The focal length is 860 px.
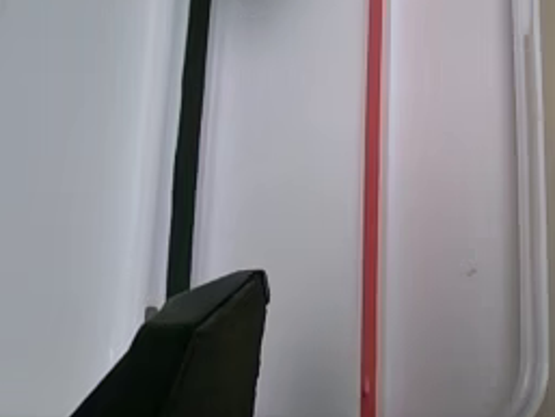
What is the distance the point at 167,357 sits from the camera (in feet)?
0.319

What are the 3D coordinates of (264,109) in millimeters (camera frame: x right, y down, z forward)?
(-2, -24, 213)

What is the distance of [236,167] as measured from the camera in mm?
211

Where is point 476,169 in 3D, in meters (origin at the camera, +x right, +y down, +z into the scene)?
(0.045, -0.009, 0.193)

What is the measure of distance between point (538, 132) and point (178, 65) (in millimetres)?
90

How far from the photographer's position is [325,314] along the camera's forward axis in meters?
0.192

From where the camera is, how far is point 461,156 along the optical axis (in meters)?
0.195

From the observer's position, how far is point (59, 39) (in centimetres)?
20.7

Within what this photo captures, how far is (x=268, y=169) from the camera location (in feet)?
0.681

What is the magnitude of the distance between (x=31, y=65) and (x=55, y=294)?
51 millimetres

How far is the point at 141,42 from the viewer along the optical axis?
8.65 inches

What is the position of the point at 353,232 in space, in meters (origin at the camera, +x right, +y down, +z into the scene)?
(0.017, 0.005, 0.196)

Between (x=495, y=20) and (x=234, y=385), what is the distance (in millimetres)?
127

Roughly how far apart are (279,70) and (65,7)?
0.050m

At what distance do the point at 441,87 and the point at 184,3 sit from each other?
7.0 cm

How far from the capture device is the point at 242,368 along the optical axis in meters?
0.115

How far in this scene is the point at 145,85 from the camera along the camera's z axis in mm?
217
